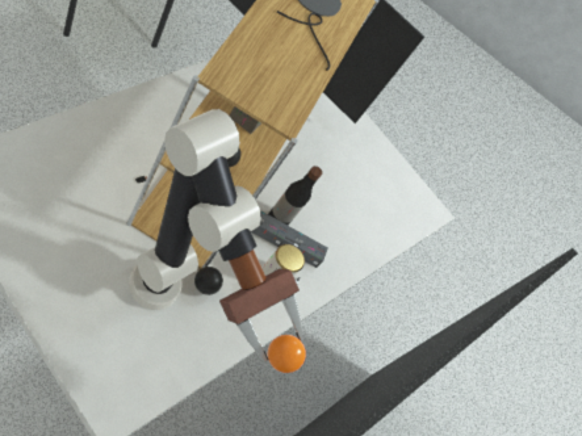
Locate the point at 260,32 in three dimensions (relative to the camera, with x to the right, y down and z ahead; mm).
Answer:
(-59, -359, 1395)

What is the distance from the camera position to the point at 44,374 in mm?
2194

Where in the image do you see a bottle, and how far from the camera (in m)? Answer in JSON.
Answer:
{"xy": [296, 197], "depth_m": 1.736}

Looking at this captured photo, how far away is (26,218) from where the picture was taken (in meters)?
1.57

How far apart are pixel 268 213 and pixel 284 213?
7.5 cm

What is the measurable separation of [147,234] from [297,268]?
361mm

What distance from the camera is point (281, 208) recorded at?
1784 mm

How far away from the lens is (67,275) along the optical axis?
1546mm

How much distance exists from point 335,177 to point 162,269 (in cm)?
71.2

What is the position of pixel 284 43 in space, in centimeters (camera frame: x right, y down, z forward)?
(-1.3, -33.8, 140.5)

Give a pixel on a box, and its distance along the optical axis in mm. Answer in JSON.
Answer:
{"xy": [291, 235], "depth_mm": 1805}

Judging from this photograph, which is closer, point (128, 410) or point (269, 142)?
point (128, 410)

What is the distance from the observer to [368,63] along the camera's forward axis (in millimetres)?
1899

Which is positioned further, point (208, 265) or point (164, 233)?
point (208, 265)

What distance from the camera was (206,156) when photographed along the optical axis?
121.6cm

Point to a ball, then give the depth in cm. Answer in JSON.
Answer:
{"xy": [208, 280], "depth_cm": 161.7}

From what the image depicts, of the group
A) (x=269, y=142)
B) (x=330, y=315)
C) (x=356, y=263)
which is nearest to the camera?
(x=269, y=142)

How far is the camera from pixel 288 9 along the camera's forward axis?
57.55 inches

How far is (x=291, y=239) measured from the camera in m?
1.80

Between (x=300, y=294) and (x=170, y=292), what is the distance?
346 millimetres
